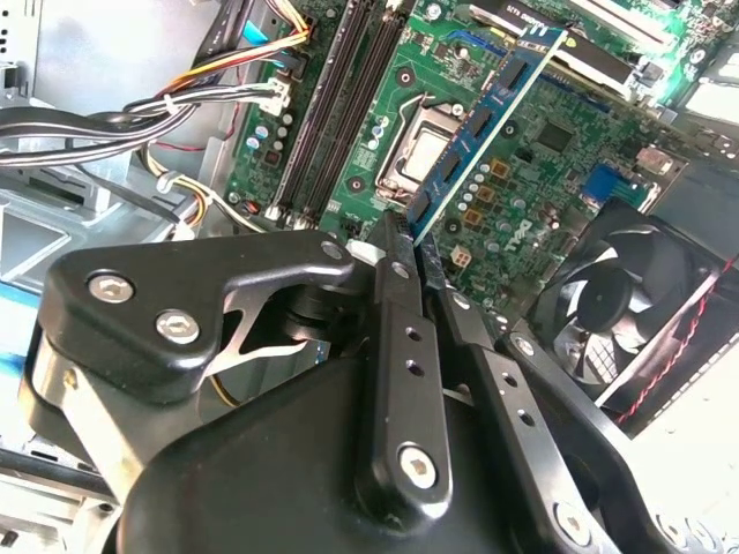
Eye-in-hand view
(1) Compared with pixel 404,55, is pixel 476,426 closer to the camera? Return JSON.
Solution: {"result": true}
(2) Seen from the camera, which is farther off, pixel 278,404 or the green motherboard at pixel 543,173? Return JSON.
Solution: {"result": "green motherboard at pixel 543,173"}
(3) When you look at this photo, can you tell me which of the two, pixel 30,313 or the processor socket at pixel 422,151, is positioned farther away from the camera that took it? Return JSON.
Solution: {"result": "processor socket at pixel 422,151"}
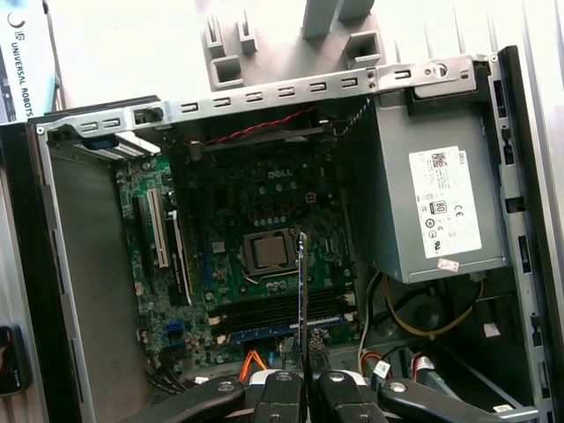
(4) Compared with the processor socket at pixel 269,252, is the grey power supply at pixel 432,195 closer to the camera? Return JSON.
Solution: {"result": true}
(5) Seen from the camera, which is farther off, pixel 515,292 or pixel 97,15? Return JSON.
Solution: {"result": "pixel 97,15"}
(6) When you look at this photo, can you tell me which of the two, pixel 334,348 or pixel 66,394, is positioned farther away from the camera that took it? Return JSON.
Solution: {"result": "pixel 334,348"}
